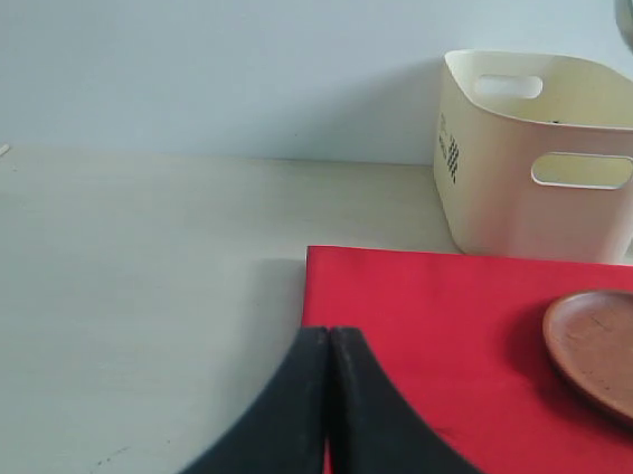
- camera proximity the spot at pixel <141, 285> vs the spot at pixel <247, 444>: The spot at pixel <247, 444>
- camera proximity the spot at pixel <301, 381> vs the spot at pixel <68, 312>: The spot at pixel <301, 381>
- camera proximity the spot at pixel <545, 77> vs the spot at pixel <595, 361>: The spot at pixel <595, 361>
